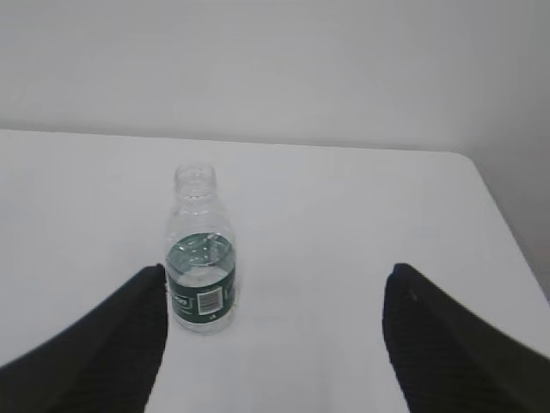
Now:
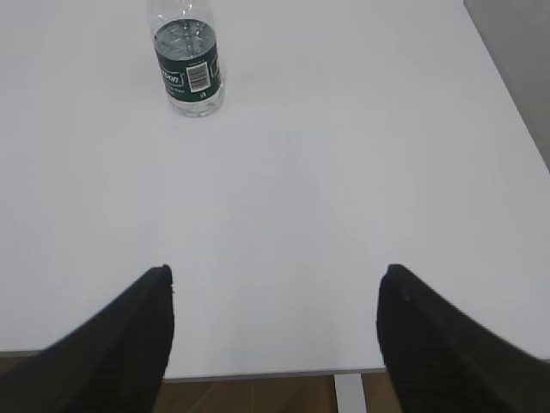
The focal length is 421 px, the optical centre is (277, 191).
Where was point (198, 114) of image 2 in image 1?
[207, 333]
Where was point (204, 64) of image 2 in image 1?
[219, 289]
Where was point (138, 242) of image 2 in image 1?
out of view
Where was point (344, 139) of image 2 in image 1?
[375, 388]
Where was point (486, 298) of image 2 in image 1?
out of view
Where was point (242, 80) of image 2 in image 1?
[260, 289]
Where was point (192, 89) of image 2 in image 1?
[200, 312]
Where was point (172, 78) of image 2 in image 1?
[180, 300]
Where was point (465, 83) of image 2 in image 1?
[515, 319]
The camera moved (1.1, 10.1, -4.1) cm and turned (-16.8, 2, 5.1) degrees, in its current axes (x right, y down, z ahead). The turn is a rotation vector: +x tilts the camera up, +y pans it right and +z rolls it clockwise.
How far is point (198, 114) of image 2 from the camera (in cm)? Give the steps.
In image 1: (207, 333)
Lens distortion: small
Corrected for the turn = (207, 333) rotated by (16.8, -2, -5.1) degrees = (203, 211)
Shift in y = 211 - 114 = 97 px
Pixels from centre = 211 - 191 = 20 px
Depth = (focal length · move down - pixels from centre · move ahead) / shift = (421 · 10.1 - 20 · (-4.1)) / 97 = (4252.1 - (-82)) / 97 = 4334.1 / 97 = 44.7 cm
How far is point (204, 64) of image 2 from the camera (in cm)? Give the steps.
In image 1: (219, 289)
Lens distortion: small
Corrected for the turn = (219, 289) rotated by (16.8, -2, -5.1) degrees = (209, 169)
Shift in y = 169 - 64 = 105 px
Pixels from centre = 169 - 191 = -22 px
Depth = (focal length · move down - pixels from centre · move ahead) / shift = (421 · 10.1 - (-22) · (-4.1)) / 105 = (4252.1 - 90.2) / 105 = 4161.9 / 105 = 39.6 cm
